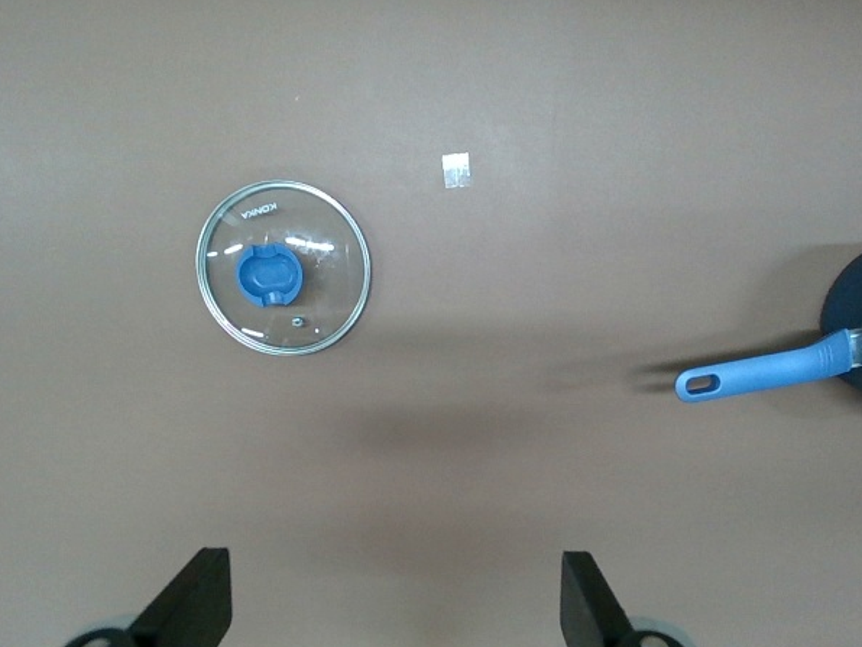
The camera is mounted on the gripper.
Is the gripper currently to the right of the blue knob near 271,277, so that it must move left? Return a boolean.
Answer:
True
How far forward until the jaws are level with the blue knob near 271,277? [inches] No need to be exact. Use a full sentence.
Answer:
The blue knob near 271,277 lies ahead of the gripper tips, along the gripper axis, by 14 inches.
